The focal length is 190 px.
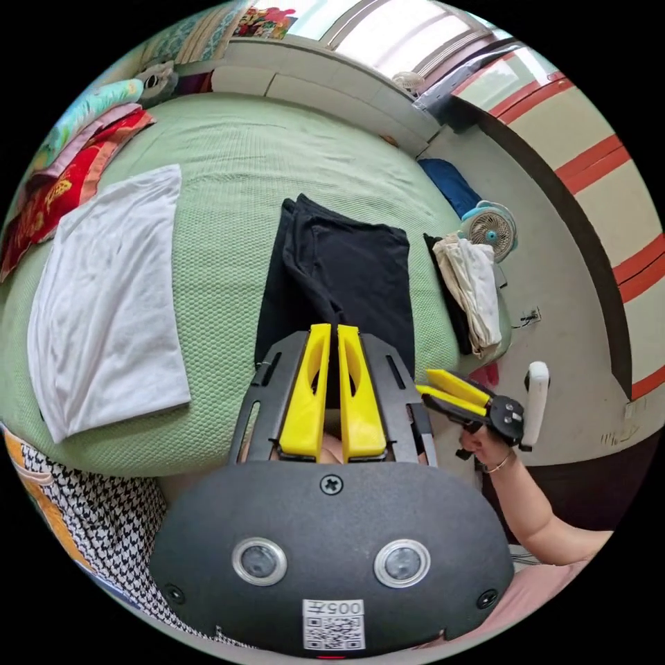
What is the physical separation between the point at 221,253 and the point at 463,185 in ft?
5.044

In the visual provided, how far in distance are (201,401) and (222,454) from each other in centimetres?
8.5

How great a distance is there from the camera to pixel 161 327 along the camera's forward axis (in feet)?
0.609

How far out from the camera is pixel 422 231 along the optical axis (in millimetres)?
586

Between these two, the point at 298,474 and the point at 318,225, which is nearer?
the point at 298,474

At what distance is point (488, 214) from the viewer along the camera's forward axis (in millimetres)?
617

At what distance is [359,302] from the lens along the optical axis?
37.1 cm

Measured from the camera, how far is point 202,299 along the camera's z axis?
9.52 inches

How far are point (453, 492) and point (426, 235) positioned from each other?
0.702 metres

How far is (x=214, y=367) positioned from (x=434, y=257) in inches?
25.74

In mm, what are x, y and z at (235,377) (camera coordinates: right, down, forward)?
(-141, 59, 249)

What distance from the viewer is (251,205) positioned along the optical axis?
31.3 cm

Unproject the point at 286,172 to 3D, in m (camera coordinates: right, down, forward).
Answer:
(-0.128, -0.415, 0.382)

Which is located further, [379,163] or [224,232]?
[379,163]

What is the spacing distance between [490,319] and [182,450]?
72.6 cm

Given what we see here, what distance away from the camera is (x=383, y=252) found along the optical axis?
0.445 m

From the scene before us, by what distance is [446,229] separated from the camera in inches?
28.99

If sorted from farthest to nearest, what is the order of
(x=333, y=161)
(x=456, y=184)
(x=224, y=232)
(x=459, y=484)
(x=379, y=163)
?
(x=456, y=184) → (x=379, y=163) → (x=333, y=161) → (x=224, y=232) → (x=459, y=484)

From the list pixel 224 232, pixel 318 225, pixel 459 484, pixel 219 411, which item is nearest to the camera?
pixel 459 484

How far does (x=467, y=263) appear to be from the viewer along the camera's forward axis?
458 mm

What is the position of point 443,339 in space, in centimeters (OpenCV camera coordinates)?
(28.0, 0.8, 46.6)

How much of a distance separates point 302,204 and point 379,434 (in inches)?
17.69

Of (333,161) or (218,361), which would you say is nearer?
(218,361)
